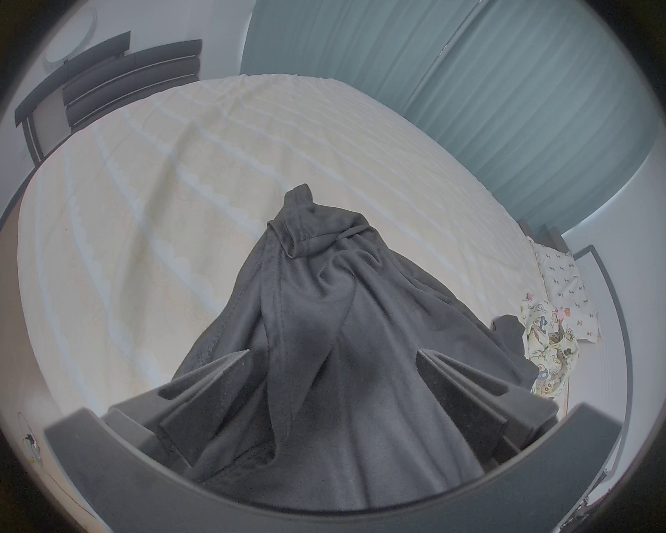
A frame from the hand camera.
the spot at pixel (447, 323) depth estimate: 20cm.
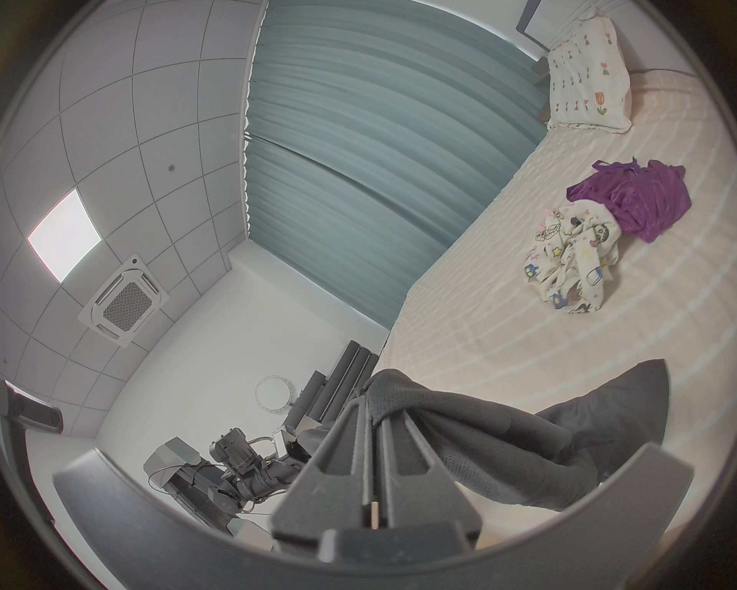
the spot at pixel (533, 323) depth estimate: 38cm.
